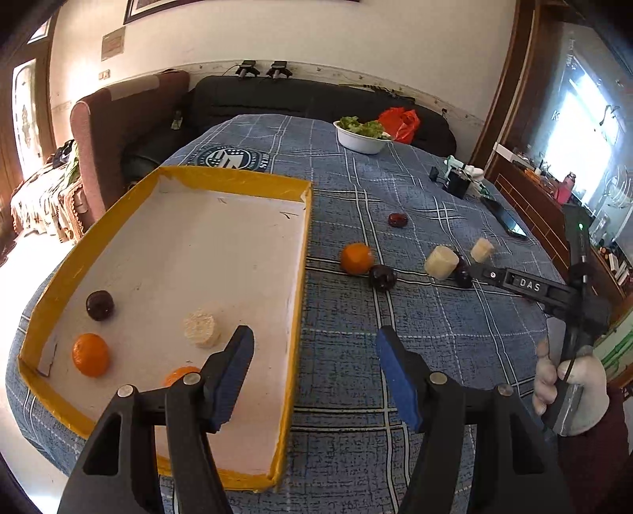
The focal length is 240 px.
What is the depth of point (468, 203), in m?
0.452
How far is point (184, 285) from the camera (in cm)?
20.4
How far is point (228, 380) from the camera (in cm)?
7.7
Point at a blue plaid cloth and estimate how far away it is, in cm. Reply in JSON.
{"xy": [350, 459], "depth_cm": 12.8}
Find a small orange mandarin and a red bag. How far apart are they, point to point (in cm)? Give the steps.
Small orange mandarin: pixel (357, 257), depth ≈ 24.2 cm
Red bag: pixel (400, 123), depth ≈ 97.1 cm
Difference across the image ≈ 76.6 cm
Depth difference = 97.1 - 24.2 = 72.9 cm
Distance = √(difference across the image² + depth difference²) = √(76.6² + 72.9²) = 105.7 cm
